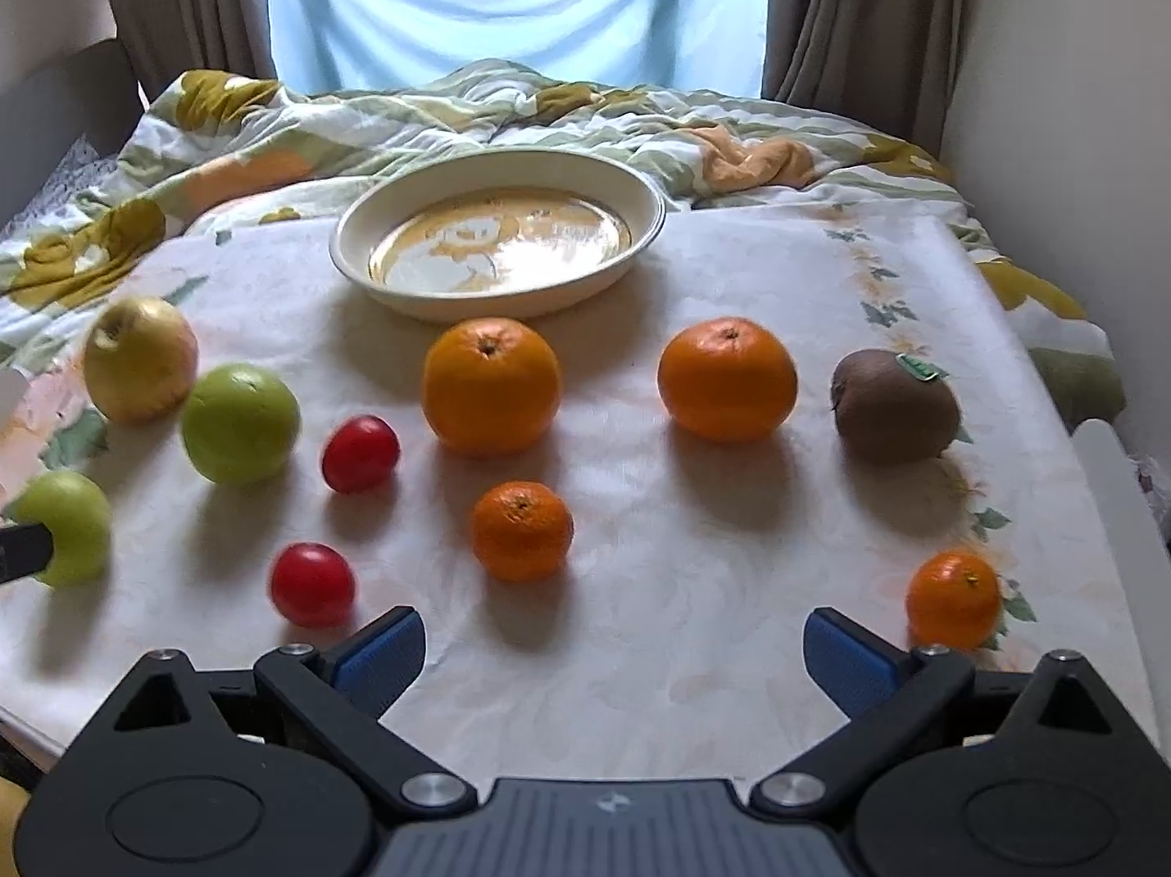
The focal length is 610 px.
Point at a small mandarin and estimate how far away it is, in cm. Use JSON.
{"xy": [522, 529], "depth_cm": 19.7}
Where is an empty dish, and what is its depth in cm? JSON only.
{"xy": [500, 232], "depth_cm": 35.8}
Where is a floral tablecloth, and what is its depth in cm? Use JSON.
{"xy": [684, 538], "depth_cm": 22.5}
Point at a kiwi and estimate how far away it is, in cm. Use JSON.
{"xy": [895, 407], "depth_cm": 22.8}
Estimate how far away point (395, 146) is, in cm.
84.8
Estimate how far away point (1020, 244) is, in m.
0.861
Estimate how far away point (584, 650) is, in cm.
19.6
